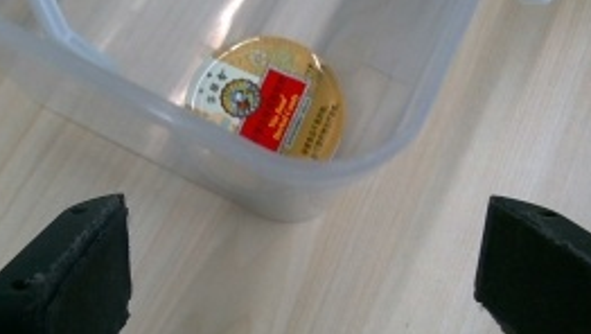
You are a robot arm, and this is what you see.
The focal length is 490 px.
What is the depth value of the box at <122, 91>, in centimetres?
About 13.4 cm.
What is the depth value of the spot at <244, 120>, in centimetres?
About 21.2 cm.
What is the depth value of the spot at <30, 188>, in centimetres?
About 22.1 cm.
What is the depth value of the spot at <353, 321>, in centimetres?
About 21.8 cm.
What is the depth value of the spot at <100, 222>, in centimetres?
About 8.3 cm.
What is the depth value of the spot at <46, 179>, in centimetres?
About 22.3 cm.
